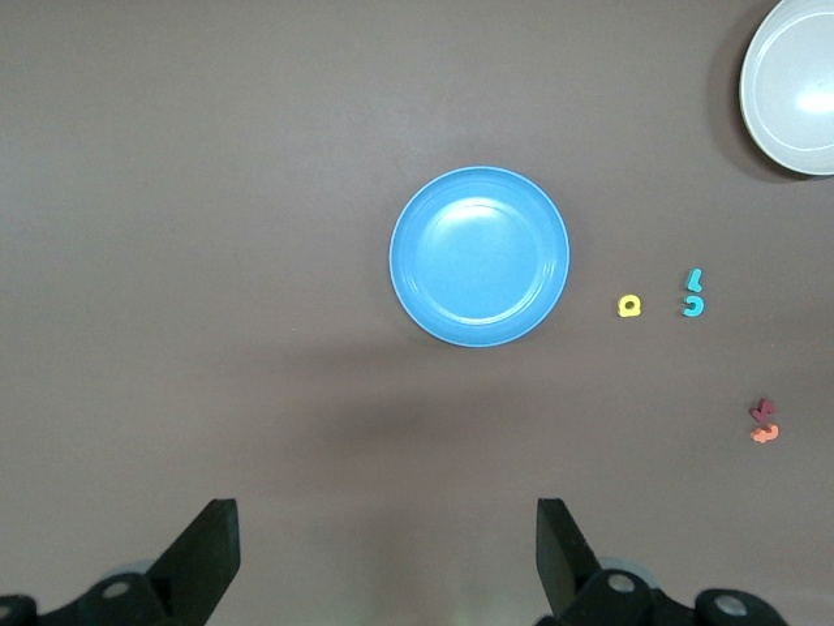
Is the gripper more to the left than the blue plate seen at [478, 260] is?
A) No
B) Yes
B
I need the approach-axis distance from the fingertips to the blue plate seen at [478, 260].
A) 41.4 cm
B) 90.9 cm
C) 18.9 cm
A
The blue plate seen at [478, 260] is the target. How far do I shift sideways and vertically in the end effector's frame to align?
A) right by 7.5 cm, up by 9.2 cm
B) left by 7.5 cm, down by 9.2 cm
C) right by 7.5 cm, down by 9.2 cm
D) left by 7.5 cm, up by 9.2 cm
A
